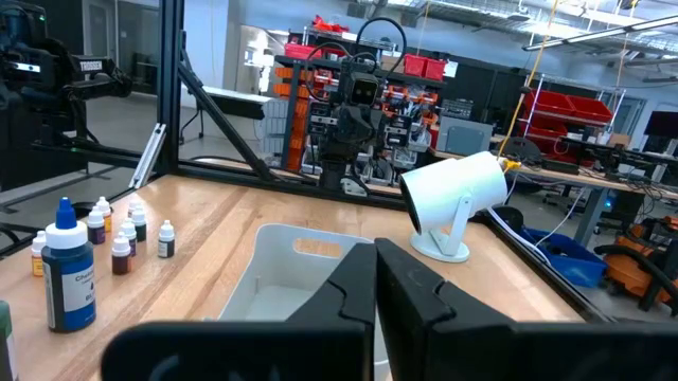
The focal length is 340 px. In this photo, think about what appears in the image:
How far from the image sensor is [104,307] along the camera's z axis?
0.34 meters

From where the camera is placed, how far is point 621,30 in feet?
13.54

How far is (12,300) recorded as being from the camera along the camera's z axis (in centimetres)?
32.6

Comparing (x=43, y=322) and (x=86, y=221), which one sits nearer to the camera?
(x=43, y=322)

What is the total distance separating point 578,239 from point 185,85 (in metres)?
3.11

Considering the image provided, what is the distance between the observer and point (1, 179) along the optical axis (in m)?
2.13

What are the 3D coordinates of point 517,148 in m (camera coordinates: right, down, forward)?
(1.376, -0.340, 2.655)

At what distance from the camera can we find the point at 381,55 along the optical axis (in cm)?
230.1

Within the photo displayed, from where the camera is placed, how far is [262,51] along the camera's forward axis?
4.59 meters

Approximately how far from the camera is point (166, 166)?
734mm

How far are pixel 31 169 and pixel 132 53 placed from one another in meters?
2.79

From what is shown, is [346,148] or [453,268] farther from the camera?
[346,148]

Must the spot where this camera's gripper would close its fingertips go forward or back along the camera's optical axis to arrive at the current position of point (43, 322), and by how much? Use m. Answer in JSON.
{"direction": "forward", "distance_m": 0.197}

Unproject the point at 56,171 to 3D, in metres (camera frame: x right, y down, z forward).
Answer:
(-2.105, -0.152, 2.518)

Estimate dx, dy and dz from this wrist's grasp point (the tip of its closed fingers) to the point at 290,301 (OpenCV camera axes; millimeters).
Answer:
(-67, 106, 283)

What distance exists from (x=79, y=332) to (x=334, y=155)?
532 mm

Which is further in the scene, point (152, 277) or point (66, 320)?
point (152, 277)

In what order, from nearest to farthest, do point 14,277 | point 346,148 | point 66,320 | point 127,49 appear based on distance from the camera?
point 66,320
point 14,277
point 346,148
point 127,49

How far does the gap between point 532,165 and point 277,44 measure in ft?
11.64

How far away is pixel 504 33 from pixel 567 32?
0.77 m

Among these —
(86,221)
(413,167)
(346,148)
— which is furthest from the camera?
(413,167)

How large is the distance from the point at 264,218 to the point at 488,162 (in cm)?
38.5

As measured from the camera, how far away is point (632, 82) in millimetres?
4577

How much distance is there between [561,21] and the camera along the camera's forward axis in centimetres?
435.5

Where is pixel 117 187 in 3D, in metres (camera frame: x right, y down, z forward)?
(-1.726, -0.035, 2.629)

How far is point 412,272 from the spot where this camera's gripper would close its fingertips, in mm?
31

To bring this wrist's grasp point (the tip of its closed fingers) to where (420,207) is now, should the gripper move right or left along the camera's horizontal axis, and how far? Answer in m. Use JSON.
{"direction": "right", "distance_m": 0.113}
